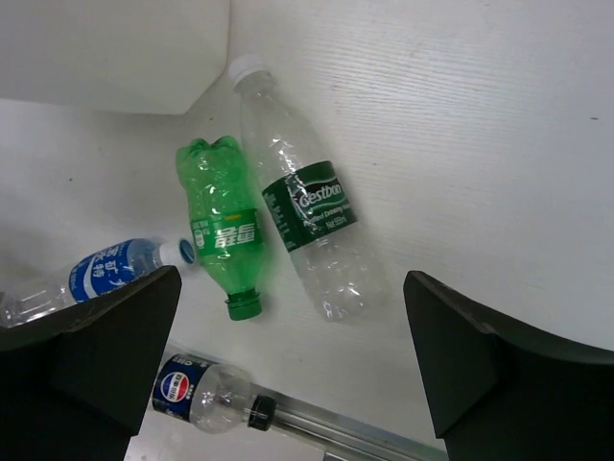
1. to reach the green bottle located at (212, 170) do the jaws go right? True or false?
False.
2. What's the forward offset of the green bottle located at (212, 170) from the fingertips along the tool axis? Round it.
I'd say 16 cm.
